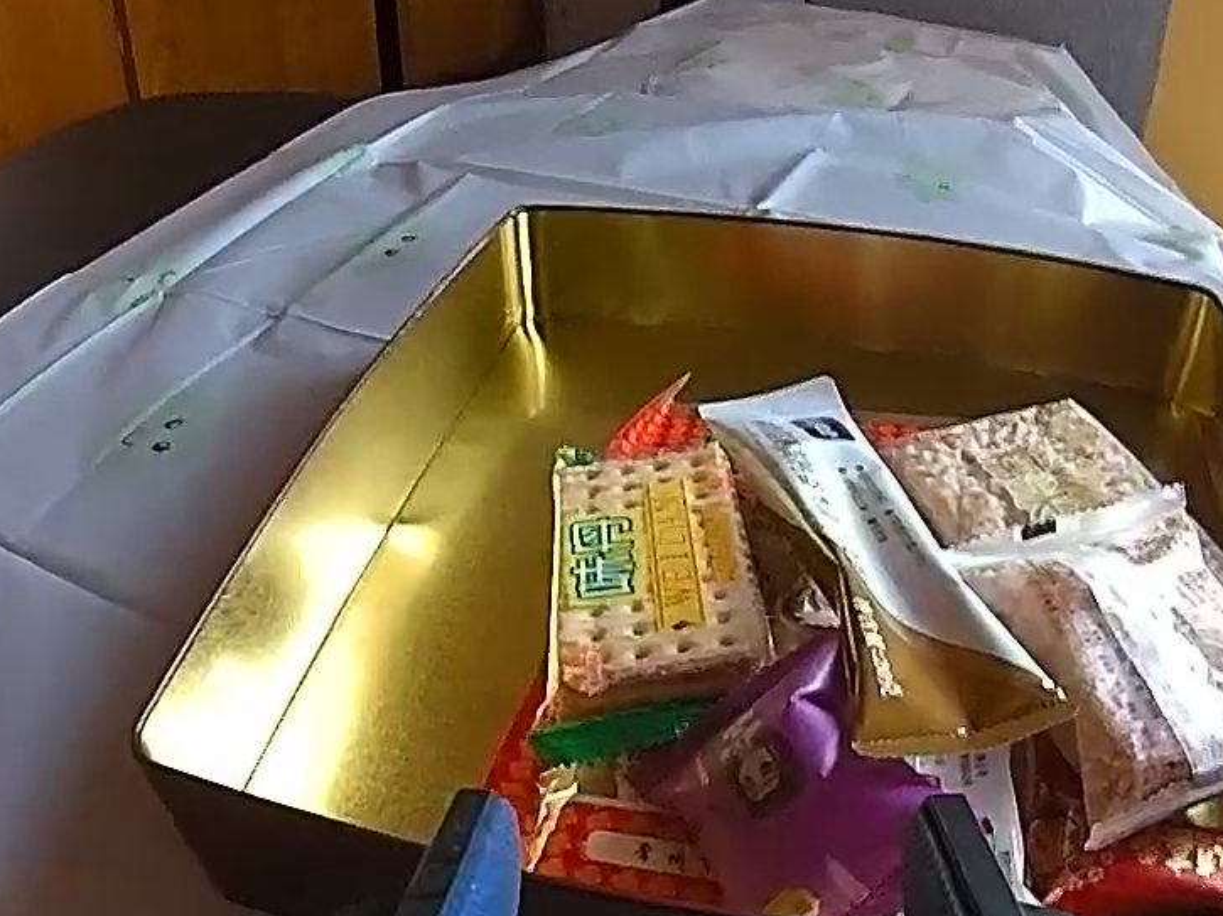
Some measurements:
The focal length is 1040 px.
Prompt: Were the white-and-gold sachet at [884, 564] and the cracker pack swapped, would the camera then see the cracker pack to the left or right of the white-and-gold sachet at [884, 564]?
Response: Right

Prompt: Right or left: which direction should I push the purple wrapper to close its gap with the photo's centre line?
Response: Left

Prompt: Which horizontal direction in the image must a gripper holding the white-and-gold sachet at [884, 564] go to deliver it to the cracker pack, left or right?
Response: Left

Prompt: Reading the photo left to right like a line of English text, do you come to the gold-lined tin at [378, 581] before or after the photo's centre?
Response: Before

